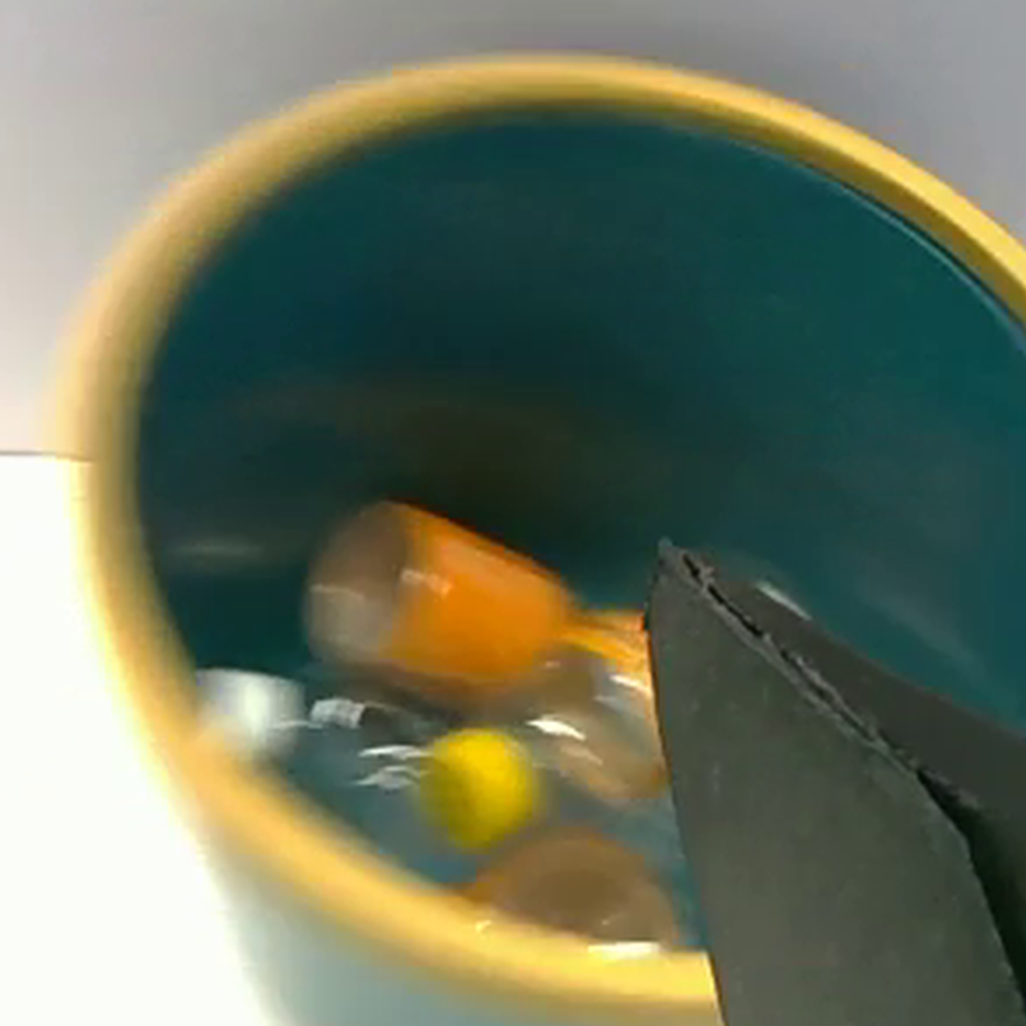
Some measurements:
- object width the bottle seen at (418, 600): 0.057 metres.
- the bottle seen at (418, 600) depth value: 0.456 metres.
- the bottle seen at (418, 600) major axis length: 0.084 metres.
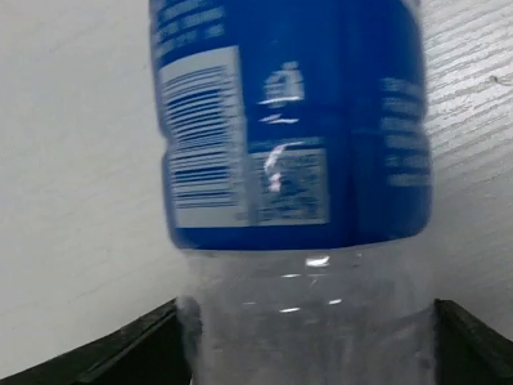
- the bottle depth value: 0.089 metres.
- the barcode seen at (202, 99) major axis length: 0.032 metres.
